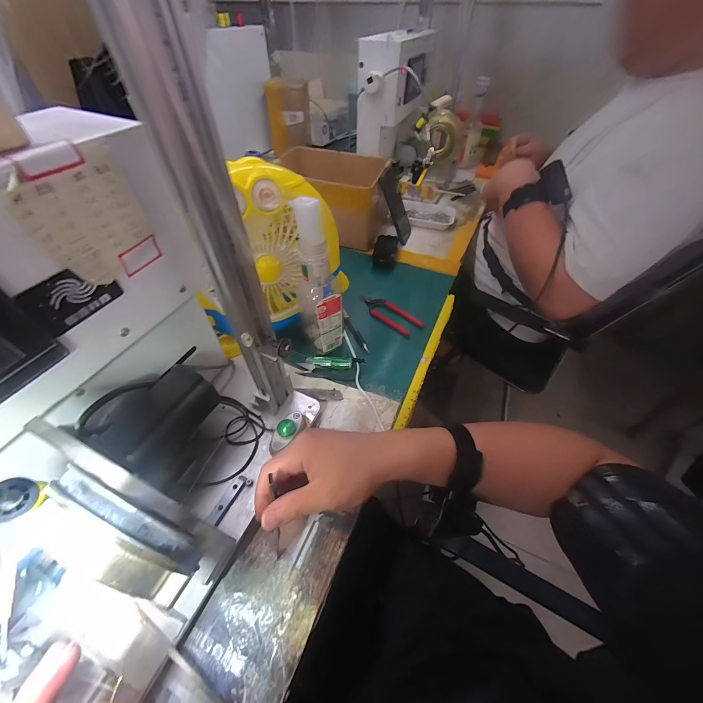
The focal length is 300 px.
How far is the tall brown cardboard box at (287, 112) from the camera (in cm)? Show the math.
Opposite edges: (272, 77), (283, 153)
Real size across the line of sight ≈ 27.9 cm
Size in pixels = √((283 − 272)² + (153 − 77)²) = 77 px
Distance from the camera = focal length × real size / size in pixels = 300 × 27.9 / 77 = 108.7 cm
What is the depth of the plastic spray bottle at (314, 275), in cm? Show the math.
Opposite edges: (297, 197), (332, 352)
Real size across the line of sight ≈ 23.3 cm
Size in pixels = √((332 − 297)² + (352 − 197)²) = 159 px
Distance from the camera = focal length × real size / size in pixels = 300 × 23.3 / 159 = 44.0 cm
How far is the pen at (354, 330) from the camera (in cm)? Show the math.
Opposite edges: (343, 313), (369, 352)
Real size across the line of sight ≈ 8.8 cm
Size in pixels = √((369 − 343)² + (352 − 313)²) = 47 px
Distance from the camera = focal length × real size / size in pixels = 300 × 8.8 / 47 = 56.2 cm
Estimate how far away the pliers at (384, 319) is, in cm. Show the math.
Opposite edges: (367, 297), (418, 328)
Real size across the line of sight ≈ 11.5 cm
Size in pixels = √((418 − 367)² + (328 − 297)²) = 60 px
Distance from the camera = focal length × real size / size in pixels = 300 × 11.5 / 60 = 57.5 cm
